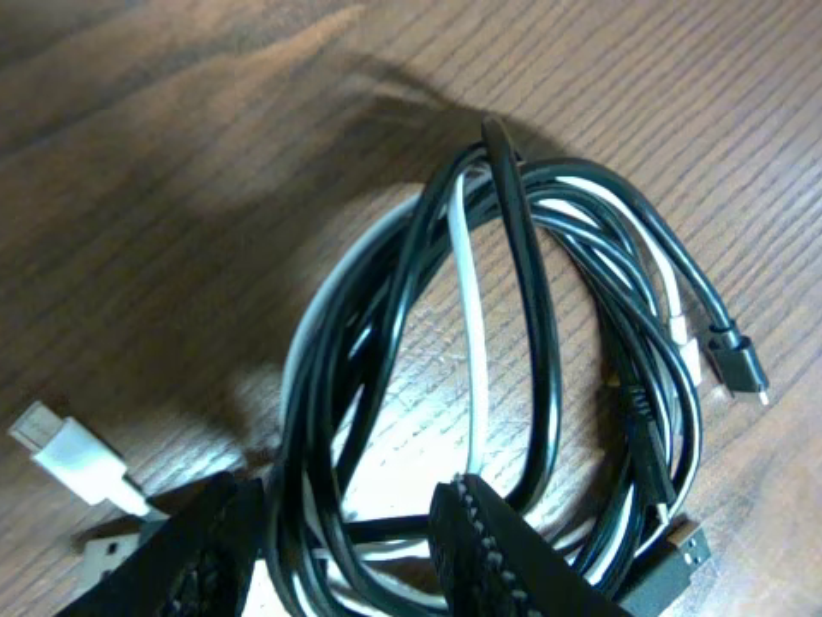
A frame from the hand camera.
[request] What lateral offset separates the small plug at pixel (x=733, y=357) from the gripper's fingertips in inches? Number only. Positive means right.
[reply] 4.4
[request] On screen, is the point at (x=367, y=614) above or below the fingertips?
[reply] below
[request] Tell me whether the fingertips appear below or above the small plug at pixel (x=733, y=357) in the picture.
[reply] below
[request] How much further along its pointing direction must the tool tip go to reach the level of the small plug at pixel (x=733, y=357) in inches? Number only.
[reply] 2.5
